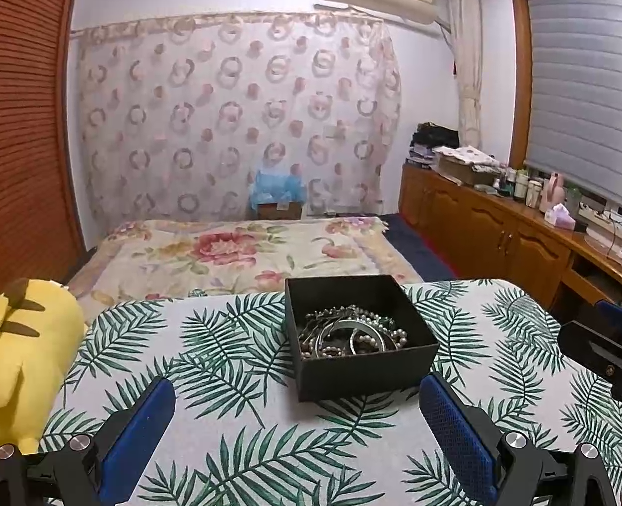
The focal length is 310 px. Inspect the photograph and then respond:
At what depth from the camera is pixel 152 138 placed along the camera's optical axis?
1.78m

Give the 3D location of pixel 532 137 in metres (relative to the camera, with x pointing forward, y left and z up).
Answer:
(1.517, -1.446, 0.806)

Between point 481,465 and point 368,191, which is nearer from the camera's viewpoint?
point 481,465

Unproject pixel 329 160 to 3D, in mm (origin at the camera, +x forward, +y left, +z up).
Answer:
(2145, -135, 669)

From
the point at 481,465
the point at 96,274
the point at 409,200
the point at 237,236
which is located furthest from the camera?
the point at 409,200

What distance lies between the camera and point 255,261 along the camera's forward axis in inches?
44.36

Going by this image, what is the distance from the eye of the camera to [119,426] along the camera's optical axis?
6.4 cm

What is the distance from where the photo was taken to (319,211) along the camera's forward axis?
7.445 ft

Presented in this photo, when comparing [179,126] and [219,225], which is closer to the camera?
[219,225]

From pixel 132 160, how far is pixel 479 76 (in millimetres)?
2531

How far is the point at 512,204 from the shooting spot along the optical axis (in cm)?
142.7

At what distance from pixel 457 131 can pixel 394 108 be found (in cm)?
51.0

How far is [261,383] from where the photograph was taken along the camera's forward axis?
0.27m

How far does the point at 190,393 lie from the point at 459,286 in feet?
1.38

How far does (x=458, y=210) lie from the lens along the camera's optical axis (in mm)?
1709

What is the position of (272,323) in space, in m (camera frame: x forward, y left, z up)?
(0.353, 0.045, -0.083)

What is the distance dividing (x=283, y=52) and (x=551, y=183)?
1.82 metres

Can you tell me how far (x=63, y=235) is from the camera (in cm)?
92.1

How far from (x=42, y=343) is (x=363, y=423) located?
0.59 metres

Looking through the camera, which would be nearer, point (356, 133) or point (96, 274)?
point (96, 274)

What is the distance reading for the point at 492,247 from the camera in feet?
4.73

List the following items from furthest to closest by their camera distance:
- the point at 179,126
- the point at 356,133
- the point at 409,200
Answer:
the point at 409,200 > the point at 356,133 > the point at 179,126

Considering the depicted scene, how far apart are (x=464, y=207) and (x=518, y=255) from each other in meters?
0.49
